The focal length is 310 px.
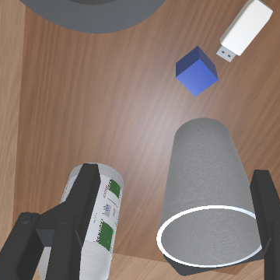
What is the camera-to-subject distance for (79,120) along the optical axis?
30.6cm

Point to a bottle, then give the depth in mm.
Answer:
(98, 225), 288 mm

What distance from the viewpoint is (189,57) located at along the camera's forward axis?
0.795 ft

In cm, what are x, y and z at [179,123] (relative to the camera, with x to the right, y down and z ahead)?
(3.8, -1.6, 29.7)

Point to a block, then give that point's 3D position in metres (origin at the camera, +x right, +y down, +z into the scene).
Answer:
(196, 72), at (0.043, -0.052, 0.234)

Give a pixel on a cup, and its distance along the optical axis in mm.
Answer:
(205, 186), 214 mm

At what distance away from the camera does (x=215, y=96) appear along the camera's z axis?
0.900ft

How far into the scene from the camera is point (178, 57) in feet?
0.831

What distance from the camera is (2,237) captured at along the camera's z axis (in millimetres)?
451

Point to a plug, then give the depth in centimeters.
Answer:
(244, 29), 22.4 centimeters

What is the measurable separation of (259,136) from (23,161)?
0.247 metres

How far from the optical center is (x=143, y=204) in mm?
382

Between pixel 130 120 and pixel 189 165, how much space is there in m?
0.086

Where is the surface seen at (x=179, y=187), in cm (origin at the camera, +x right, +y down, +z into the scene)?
(2.9, 3.5, 22.7)

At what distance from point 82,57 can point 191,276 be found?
0.392 m

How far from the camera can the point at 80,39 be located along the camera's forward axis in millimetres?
252

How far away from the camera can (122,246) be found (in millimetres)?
447
